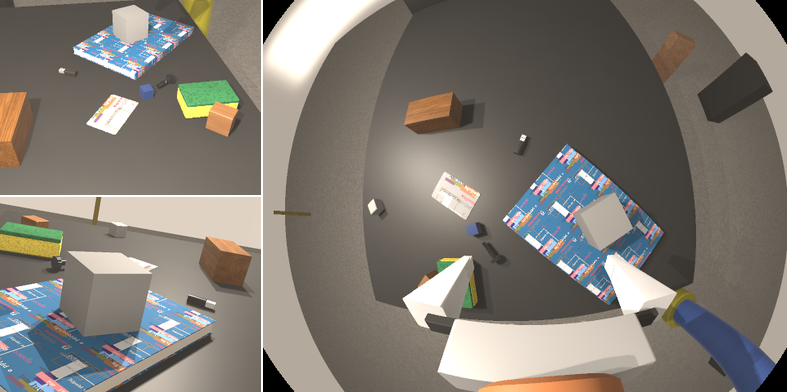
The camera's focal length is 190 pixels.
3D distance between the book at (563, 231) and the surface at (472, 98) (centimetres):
31.2
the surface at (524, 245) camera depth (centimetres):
30.9
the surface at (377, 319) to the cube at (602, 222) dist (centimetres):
203.5
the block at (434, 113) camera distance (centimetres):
28.8
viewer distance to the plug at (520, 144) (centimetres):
31.4
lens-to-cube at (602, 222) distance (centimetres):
23.3
